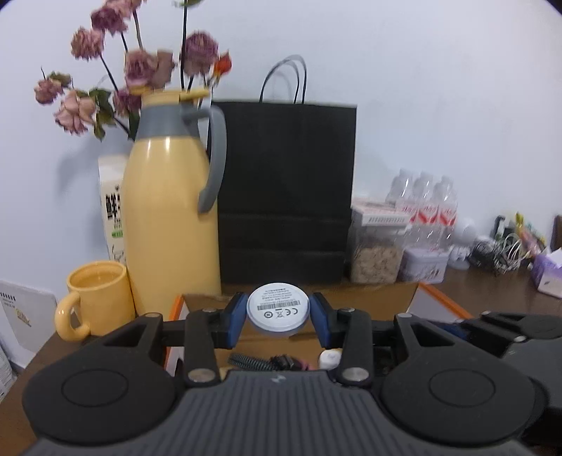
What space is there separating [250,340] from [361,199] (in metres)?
0.370

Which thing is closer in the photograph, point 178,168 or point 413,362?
point 413,362

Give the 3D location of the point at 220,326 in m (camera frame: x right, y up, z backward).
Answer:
(-0.024, -0.038, -0.101)

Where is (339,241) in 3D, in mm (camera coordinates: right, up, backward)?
(108, -13, -467)

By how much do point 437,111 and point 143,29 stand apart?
74.1 centimetres

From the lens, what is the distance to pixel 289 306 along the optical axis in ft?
0.442

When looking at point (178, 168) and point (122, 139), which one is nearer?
point (178, 168)

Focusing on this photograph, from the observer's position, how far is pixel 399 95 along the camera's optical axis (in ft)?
1.651

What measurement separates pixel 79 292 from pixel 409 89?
74.2 centimetres

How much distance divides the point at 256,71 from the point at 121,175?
0.341 metres

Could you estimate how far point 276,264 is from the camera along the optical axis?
0.472 m

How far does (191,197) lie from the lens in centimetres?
29.9

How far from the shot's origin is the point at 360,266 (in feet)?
1.560

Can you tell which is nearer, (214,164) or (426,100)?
(214,164)

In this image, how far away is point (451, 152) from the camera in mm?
550

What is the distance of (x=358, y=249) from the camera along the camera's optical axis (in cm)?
47.1

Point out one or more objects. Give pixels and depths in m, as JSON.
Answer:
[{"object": "white disc", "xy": [278, 310], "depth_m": 0.133}]

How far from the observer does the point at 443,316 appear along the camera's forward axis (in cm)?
28.1
